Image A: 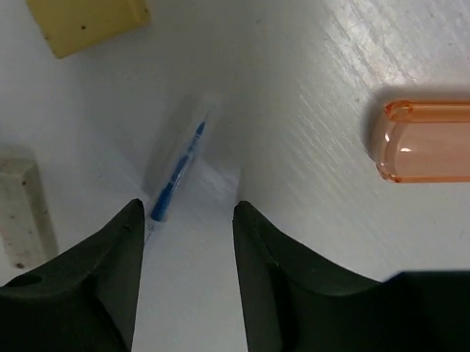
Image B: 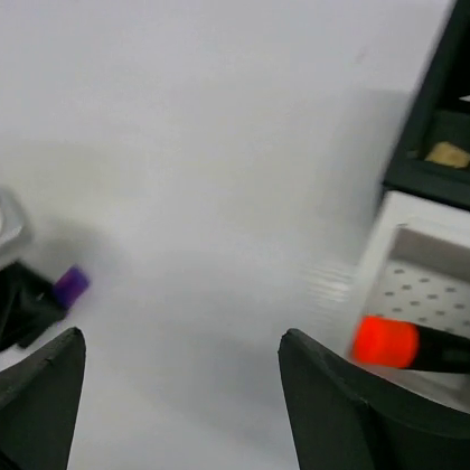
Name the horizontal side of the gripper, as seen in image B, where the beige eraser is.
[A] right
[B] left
A
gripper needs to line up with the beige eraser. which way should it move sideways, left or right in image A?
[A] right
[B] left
B
